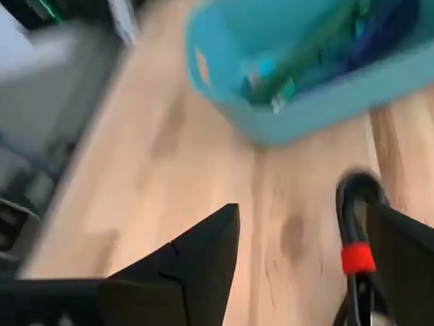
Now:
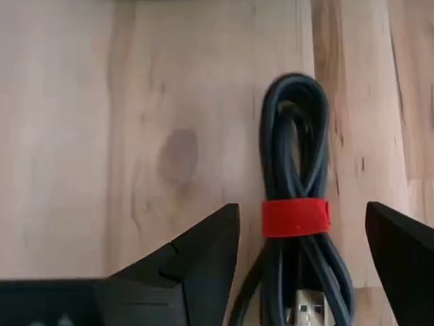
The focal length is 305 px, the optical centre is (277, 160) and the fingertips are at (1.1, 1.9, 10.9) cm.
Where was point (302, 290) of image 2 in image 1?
[374, 314]
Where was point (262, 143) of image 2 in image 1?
[338, 215]
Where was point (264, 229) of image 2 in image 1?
[343, 270]
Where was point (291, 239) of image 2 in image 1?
[363, 278]
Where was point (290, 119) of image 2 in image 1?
[355, 197]
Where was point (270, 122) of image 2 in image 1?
[341, 200]
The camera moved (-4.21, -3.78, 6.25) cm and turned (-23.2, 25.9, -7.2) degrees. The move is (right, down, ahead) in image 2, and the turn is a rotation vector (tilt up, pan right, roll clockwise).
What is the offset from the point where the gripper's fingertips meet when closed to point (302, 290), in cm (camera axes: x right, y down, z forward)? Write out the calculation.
Match in image 1: (374, 314)
Lens distortion: small
Corrected for the turn = (374, 314) rotated by (23.2, -25.9, 7.2) degrees = (218, 177)
Disparity in y = 177 - 290 = -113 px
Pixels from centre = 177 - 160 = 17 px
Depth = (focal length × move down - pixels from centre × move ahead) / disparity = (305 × (-3.78) - 17 × 6.25) / (-113) = (-1152.9 - 106.25) / (-113) = -1259.15 / (-113) = 11.1 cm
Right of the camera = (x - centre x) × depth / focal length = (302 - 277) × 11.1 / 305 = 0.9 cm
Down from the camera = (y - centre y) × depth / focal length = (290 - 160) × 11.1 / 305 = 4.7 cm
From the fingertips = (right, down, depth) - fingertips = (0.9, 4.7, 11.1) - (1.1, 1.9, 10.9) = (-0.2, 2.8, 0.2) cm
Between the fingers? no
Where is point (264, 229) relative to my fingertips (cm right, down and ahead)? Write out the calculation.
Match in image 1: (343, 270)
Lens distortion: small
Corrected for the turn = (343, 270) rotated by (23.2, -25.9, 7.2) degrees = (195, 139)
Disparity in y = 139 - 229 = -90 px
Pixels from centre = 139 - 160 = -21 px
Depth = (focal length × move down - pixels from centre × move ahead) / disparity = (305 × (-3.78) - (-21) × 6.25) / (-90) = (-1152.9 - (-131.25)) / (-90) = -1021.65 / (-90) = 11.4 cm
Right of the camera = (x - centre x) × depth / focal length = (264 - 277) × 11.4 / 305 = -0.5 cm
Down from the camera = (y - centre y) × depth / focal length = (229 - 160) × 11.4 / 305 = 2.6 cm
From the fingertips = (right, down, depth) - fingertips = (-0.5, 2.6, 11.4) - (1.1, 1.9, 10.9) = (-1.6, 0.7, 0.5) cm
Between the fingers? yes
